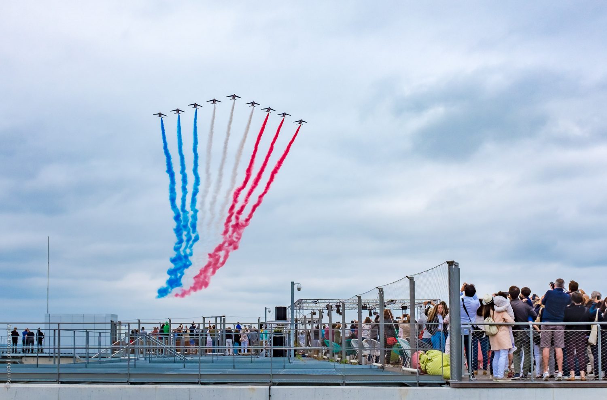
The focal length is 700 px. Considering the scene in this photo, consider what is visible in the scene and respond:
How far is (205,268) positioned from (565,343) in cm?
3226

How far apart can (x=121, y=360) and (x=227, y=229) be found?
17469mm

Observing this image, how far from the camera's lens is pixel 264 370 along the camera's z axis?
58.6 ft

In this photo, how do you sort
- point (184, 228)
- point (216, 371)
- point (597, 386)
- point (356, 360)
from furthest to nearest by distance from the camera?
point (184, 228) → point (356, 360) → point (216, 371) → point (597, 386)

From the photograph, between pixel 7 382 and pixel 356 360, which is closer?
pixel 7 382

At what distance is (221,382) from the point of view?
14438 millimetres

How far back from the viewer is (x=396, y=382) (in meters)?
14.0

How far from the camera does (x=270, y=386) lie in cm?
1387

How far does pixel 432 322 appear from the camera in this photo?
575 inches

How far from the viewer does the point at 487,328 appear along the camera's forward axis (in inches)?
541

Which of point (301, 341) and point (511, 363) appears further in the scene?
point (301, 341)

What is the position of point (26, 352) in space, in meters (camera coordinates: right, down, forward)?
(-10.60, 5.82, 26.66)

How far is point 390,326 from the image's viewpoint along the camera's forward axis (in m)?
18.8

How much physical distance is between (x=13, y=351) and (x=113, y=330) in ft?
22.3

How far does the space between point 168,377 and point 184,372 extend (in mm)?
1022

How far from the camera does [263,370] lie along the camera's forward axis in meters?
17.9

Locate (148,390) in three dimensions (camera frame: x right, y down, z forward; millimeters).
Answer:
(-3135, 3851, 14070)

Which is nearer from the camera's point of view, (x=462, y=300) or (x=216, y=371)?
(x=462, y=300)

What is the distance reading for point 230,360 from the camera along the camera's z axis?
24.7m

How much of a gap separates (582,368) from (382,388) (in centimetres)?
399

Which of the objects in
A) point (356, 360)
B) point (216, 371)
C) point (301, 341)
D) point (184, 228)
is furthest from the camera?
point (184, 228)

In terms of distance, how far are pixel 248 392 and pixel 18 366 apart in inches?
418

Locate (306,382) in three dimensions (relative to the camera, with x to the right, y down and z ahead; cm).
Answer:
(6, 374, 1427)
